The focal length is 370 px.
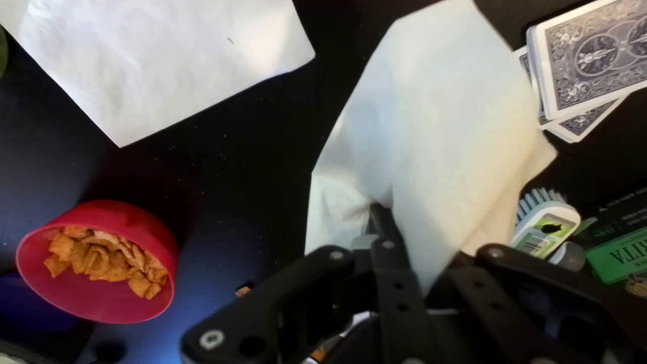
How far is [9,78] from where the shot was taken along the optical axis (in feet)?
0.831

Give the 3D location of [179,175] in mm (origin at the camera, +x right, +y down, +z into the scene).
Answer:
(-118, -8, 297)

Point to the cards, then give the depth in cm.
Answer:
[591,65], 22.9 cm

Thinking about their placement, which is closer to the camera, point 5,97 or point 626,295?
point 626,295

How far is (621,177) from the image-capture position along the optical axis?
0.962 feet

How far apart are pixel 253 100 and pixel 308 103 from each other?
0.038m

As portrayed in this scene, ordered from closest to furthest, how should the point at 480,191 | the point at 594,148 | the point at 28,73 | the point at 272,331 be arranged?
the point at 272,331 → the point at 480,191 → the point at 28,73 → the point at 594,148

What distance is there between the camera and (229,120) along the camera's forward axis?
26.8 cm

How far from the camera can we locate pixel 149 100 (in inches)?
10.19

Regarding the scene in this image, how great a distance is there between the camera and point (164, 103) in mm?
260

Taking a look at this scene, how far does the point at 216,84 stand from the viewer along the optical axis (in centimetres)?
25.2

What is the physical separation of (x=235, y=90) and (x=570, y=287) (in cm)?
22.0

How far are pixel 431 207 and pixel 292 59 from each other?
0.155 meters

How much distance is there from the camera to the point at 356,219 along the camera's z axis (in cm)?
17.0

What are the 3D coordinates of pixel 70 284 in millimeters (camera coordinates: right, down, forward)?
(-228, 89, 331)

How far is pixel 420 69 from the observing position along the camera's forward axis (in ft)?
0.467

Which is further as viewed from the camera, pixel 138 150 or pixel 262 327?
pixel 138 150

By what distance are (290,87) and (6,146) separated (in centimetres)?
22.6
